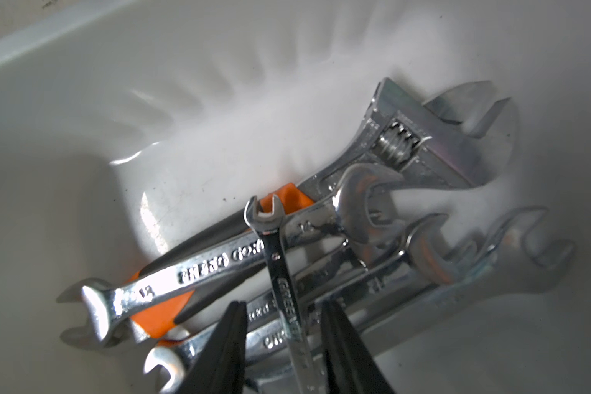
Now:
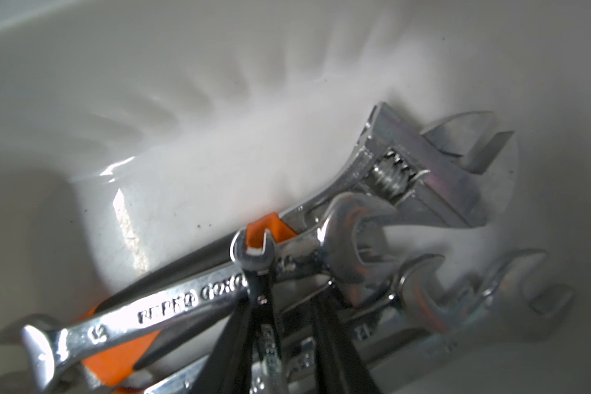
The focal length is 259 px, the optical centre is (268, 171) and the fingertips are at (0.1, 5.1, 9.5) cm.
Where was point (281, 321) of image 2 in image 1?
[299, 280]
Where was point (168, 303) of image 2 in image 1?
[203, 264]
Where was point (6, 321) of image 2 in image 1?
[65, 283]
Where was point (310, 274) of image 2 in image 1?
[326, 236]
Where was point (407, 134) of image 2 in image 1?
[410, 105]
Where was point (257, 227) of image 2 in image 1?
[275, 195]
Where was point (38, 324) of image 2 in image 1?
[95, 285]
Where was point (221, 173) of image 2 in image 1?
[242, 151]
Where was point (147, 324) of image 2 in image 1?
[186, 283]
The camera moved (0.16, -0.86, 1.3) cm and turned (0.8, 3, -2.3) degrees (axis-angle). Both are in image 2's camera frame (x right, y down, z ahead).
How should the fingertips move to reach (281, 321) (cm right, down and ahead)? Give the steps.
Match in image 1: (299, 280)
Lens distortion: small
Corrected for the turn = (299, 280) rotated by (-0.8, -3, 2.3) degrees = (281, 285)
Parallax in y = 285 − 321 = -36 px
Pixels from centre = 285 − 171 = 114 px
Depth = (focal length × move down − pixels from centre × move ahead) ÷ parallax = (259 × (-0.86) − 114 × 1.3) ÷ (-36) = (-222.74 − 148.2) ÷ (-36) = -370.94 ÷ (-36) = 10.3 cm
Right of the camera ≈ 0.5 cm
Down from the camera ≈ 5.6 cm
Offset = (right, down, depth) − fingertips = (0.5, 5.6, 10.3) − (0.1, 5.1, 9.5) = (0.4, 0.5, 0.8) cm
Is that point where the fingertips would close? yes
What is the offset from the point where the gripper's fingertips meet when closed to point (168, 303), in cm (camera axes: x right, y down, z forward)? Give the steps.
Match in image 1: (203, 264)
Lens distortion: small
Corrected for the turn = (203, 264) rotated by (-0.8, -3, 2.3) degrees = (184, 267)
Parallax in y = 267 − 303 = -36 px
Pixels from centre = 267 − 171 = 96 px
Depth = (focal length × move down − pixels from centre × move ahead) ÷ parallax = (259 × (-0.86) − 96 × 1.3) ÷ (-36) = (-222.74 − 124.8) ÷ (-36) = -347.54 ÷ (-36) = 9.7 cm
Right of the camera ≈ -3.8 cm
Down from the camera ≈ 4.6 cm
Offset = (right, down, depth) − fingertips = (-3.8, 4.6, 9.7) − (0.1, 5.1, 9.5) = (-3.9, -0.5, 0.2) cm
Is that point where the fingertips would close? maybe
